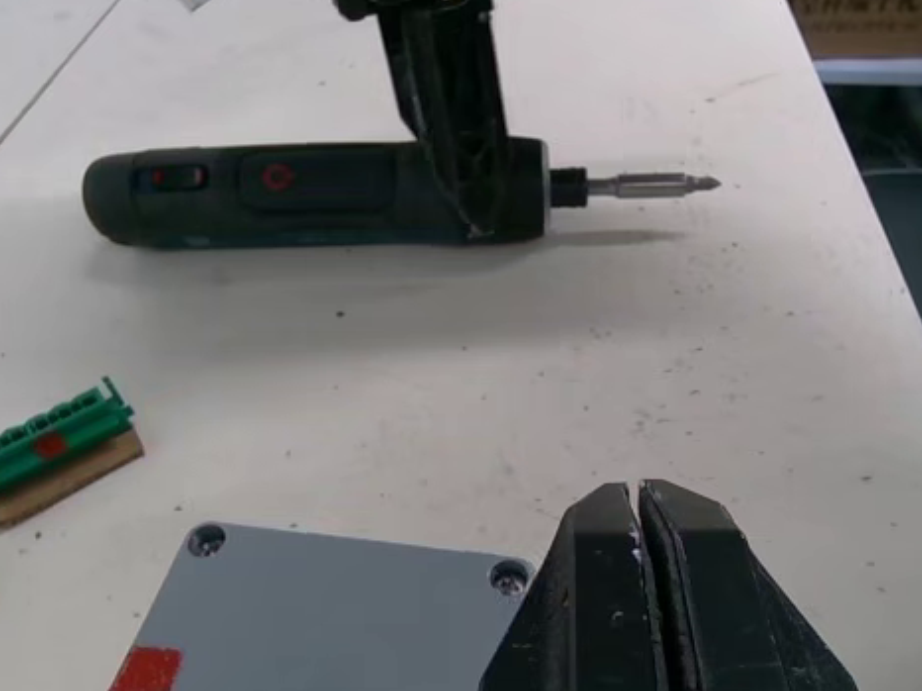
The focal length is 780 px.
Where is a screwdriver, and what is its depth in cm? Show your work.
Location: (355, 193)
Edges: (86, 201), (717, 186)
Apparent span = sqrt((717 - 86)^2 + (201 - 186)^2) = 631 px
Actual span ≈ 24.0 cm
Distance = focal length * actual span / apparent span = 780 * 24.0 / 631 = 29.7 cm
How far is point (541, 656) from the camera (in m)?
0.066
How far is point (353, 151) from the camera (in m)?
0.279
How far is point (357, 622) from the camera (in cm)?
14.4
